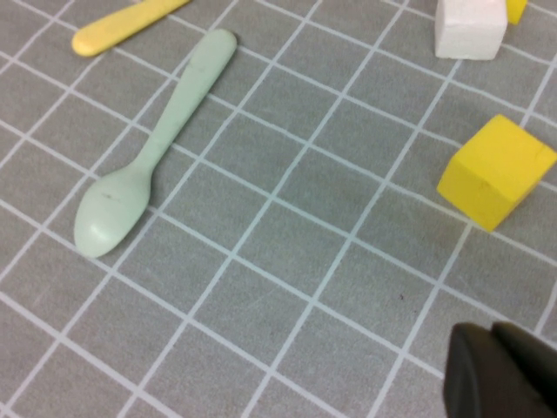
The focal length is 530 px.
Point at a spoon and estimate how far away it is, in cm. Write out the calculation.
Pixel: (152, 148)
Opposite edges: (78, 251), (236, 41)
Size in pixels = sqrt((236 - 78)^2 + (251 - 41)^2) = 263 px
Real size: about 15.5 cm
Distance from the camera = focal length * real size / size in pixels = 530 * 15.5 / 263 = 31.2 cm
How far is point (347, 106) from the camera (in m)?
0.310
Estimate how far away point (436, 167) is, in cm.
29.0
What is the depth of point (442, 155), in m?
0.293
